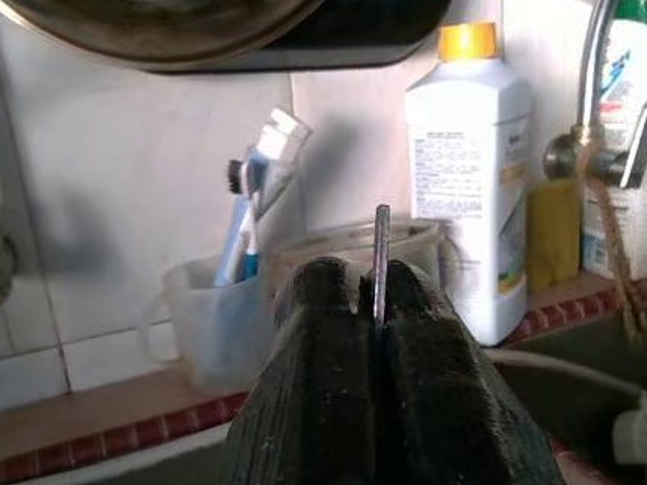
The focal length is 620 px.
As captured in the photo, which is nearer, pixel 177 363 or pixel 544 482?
pixel 544 482

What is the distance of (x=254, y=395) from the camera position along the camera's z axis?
0.243ft

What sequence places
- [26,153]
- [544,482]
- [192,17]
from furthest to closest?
[26,153] → [192,17] → [544,482]

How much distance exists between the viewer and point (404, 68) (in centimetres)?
47.4

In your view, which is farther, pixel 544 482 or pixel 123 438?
pixel 123 438

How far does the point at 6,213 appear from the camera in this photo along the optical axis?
1.263 feet

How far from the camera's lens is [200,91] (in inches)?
16.43

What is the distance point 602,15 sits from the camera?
0.489m

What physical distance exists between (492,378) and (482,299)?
377 millimetres

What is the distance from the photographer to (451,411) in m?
0.063

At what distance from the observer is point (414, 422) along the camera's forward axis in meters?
0.063

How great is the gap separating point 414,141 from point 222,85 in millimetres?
141

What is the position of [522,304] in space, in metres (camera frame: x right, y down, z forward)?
(0.154, 0.048, 0.474)

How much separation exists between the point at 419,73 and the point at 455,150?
0.095 meters

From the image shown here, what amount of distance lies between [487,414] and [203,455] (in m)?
0.339

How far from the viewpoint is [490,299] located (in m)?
0.435

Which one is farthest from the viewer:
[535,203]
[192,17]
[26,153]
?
[535,203]

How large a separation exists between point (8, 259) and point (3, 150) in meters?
0.069

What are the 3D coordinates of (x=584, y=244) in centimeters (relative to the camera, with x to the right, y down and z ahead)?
(24.0, 0.1, 56.3)

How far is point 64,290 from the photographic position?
0.411 meters

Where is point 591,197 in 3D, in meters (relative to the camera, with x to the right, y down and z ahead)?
(0.240, -0.041, 0.546)

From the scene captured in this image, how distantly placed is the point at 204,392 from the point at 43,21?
250mm

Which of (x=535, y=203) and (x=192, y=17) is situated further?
(x=535, y=203)
